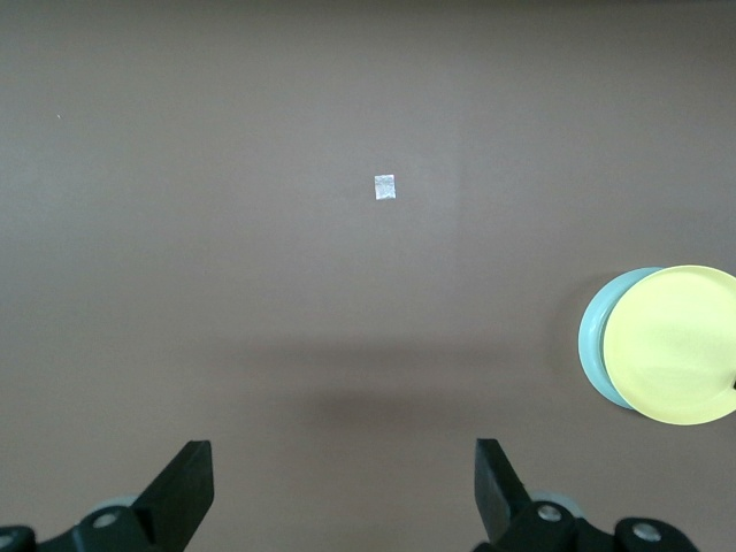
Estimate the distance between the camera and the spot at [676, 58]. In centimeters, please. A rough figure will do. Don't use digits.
Fifty-two centimetres
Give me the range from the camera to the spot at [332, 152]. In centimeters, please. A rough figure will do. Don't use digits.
Fifty-five centimetres
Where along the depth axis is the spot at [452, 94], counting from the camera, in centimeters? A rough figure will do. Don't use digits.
Fifty-three centimetres
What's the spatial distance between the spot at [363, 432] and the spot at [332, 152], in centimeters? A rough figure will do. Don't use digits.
Thirty-five centimetres
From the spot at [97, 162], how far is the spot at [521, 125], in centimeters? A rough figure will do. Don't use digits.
Fifty-three centimetres
